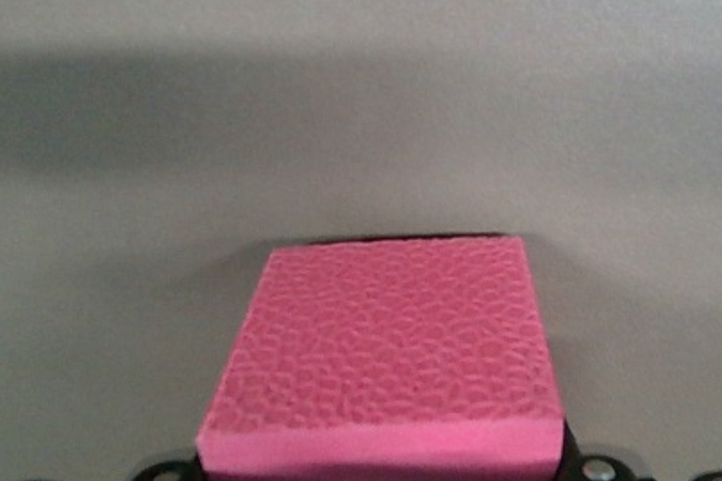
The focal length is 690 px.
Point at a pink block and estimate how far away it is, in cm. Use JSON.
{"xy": [379, 438], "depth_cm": 10.7}
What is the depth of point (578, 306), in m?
0.175
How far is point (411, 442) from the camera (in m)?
0.107
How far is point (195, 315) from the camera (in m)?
0.180
